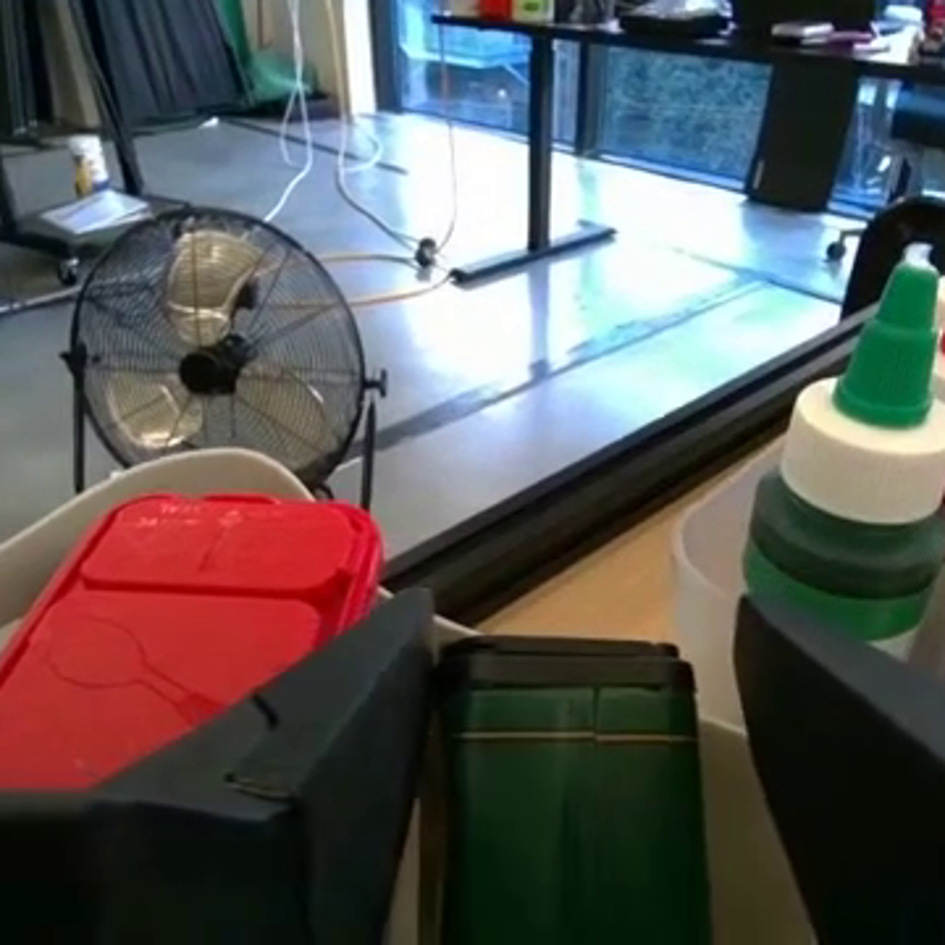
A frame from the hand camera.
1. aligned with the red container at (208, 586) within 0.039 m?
No.
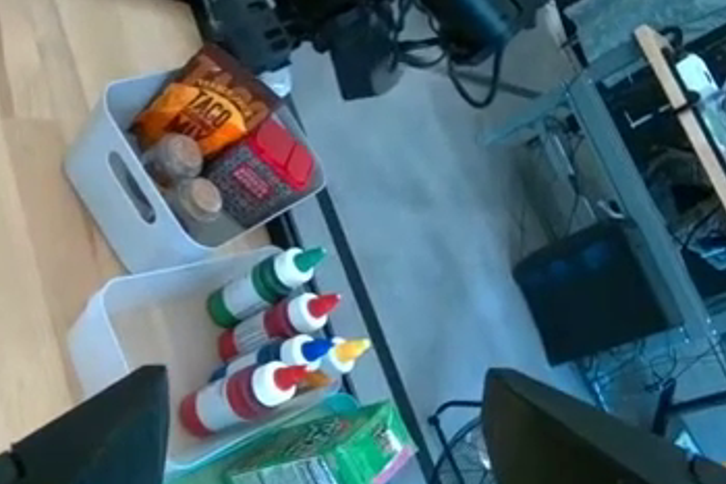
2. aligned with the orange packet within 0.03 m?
No.
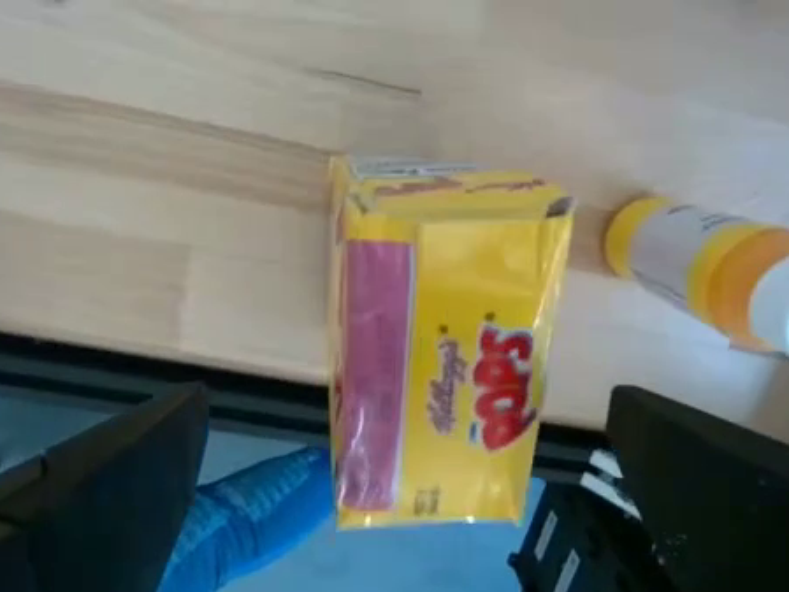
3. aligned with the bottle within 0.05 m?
No.
